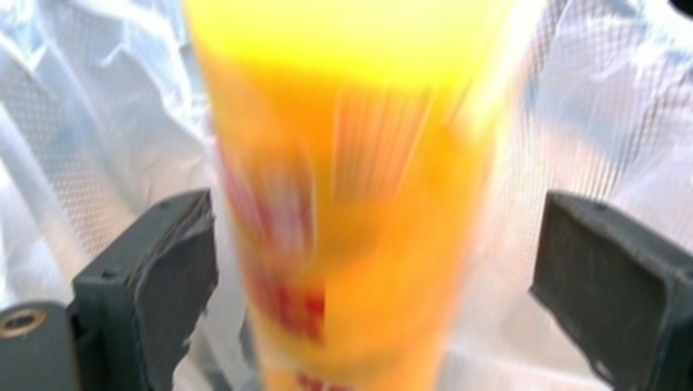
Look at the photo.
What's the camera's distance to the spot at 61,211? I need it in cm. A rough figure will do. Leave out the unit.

15

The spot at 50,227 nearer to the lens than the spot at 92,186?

yes

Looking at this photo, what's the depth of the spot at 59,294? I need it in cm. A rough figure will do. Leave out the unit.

12

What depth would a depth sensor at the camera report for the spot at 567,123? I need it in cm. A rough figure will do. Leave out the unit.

18

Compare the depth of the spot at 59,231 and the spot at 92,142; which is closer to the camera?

spot at 59,231

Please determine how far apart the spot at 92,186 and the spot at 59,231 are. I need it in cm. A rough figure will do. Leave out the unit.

3

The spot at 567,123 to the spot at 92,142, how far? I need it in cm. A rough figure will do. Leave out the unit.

18

